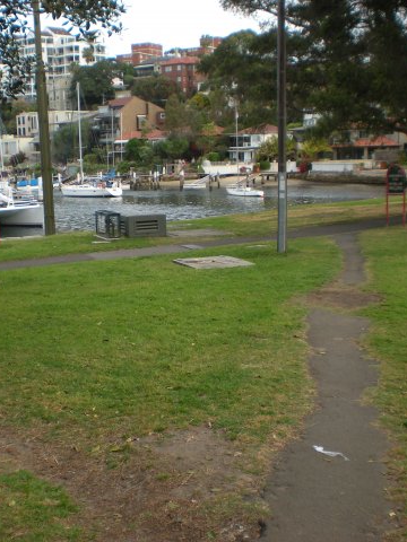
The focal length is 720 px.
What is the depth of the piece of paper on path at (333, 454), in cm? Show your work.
Opposite edges: (312, 447), (349, 459)
Real size ≈ 26.9 cm
Size in pixels = √((349 − 312)² + (459 − 447)²) = 39 px
Distance = focal length × real size ÷ size in pixels = 720 × 26.9 ÷ 39 = 496.6 cm
